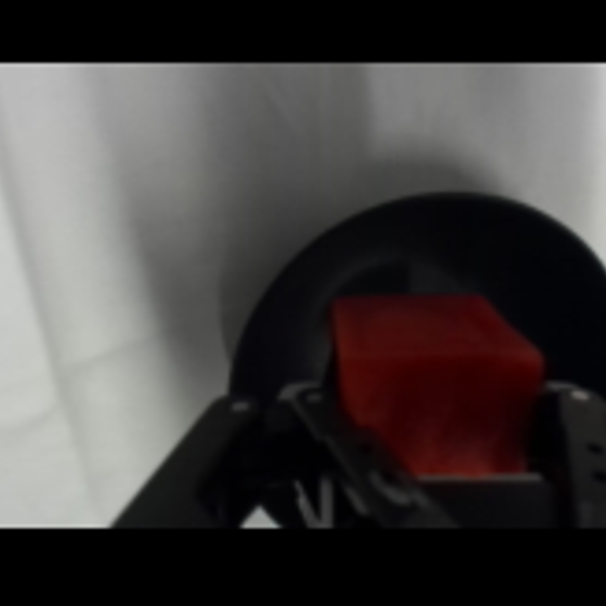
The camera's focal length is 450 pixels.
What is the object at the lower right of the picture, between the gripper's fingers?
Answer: It is a red block.
In this picture, how far from the camera is the surface at 149,460? (in cm) Answer in JSON.
Answer: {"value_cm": 25}
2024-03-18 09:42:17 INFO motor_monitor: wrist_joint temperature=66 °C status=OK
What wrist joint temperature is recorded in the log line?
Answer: The recorded wrist joint temperature is 66 °C.
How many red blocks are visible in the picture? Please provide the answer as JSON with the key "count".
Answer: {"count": 1}
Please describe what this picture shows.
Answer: A black robotic gripper holds a red block over a round, dark dish resting on a pale, fabric-like surface.
